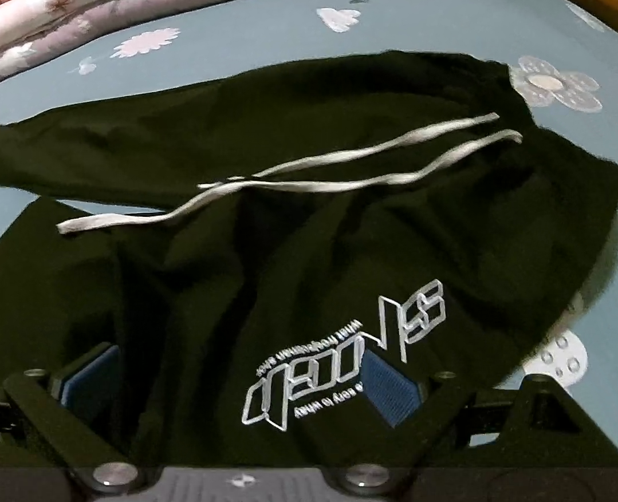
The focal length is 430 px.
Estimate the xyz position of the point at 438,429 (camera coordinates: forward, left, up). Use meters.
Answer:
(0.073, -0.025, -0.033)

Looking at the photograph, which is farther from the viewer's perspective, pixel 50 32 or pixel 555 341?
pixel 50 32

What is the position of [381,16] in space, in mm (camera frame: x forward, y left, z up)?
(646, -137, 396)

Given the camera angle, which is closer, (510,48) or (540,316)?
(540,316)

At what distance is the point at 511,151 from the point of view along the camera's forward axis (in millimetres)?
330

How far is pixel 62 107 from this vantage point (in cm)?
58.0

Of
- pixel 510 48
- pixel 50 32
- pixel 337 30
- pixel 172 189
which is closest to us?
pixel 172 189

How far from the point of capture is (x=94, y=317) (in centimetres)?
24.7

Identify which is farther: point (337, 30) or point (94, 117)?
point (337, 30)

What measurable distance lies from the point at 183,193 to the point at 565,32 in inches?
26.13

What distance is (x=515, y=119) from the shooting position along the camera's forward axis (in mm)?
358

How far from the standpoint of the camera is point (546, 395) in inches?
3.26

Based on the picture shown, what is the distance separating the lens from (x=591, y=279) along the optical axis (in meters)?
0.275

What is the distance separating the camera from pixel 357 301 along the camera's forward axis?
0.924 feet

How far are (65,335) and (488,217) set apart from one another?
305 millimetres

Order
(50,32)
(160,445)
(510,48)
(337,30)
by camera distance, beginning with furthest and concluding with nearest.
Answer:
1. (50,32)
2. (337,30)
3. (510,48)
4. (160,445)

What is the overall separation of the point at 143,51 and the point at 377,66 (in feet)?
1.656

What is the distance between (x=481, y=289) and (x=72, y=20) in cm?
109.0

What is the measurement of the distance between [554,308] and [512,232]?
68 mm

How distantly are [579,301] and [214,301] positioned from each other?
266 mm

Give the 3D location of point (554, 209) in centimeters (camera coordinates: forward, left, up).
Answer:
(28.6, -18.8, 3.1)

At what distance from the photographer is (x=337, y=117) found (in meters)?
0.417

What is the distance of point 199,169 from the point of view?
0.411 m
